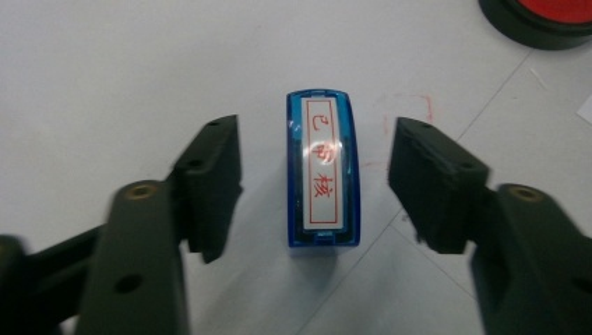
How far is the blue stamp near (x=323, y=179) from where the picture was taken?
The depth is 8.1 cm.
Distance from pixel (x=313, y=103) to the blue stamp near (x=323, y=179)?
Approximately 2.3 cm.
distance camera pixel (x=313, y=103)
Roughly 8.9 cm.
